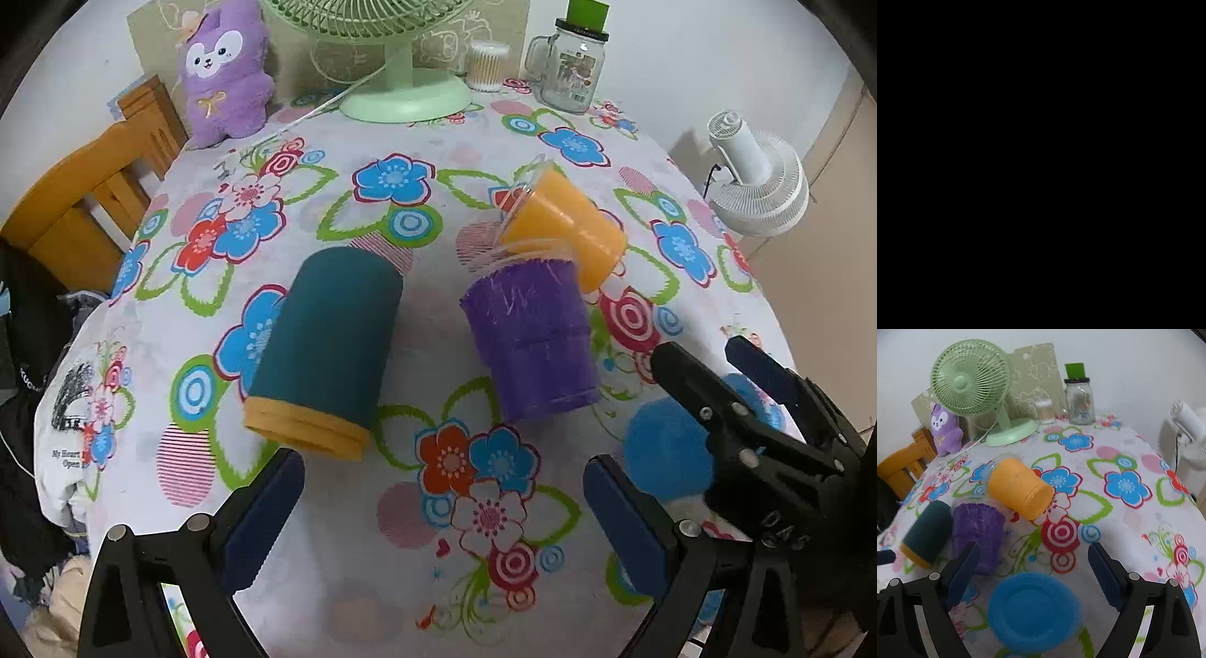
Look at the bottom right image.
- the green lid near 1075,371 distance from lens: 312 mm
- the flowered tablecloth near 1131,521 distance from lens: 179 mm
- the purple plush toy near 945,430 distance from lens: 442 mm
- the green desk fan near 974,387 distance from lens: 267 mm
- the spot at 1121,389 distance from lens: 435 mm
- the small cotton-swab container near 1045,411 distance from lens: 446 mm
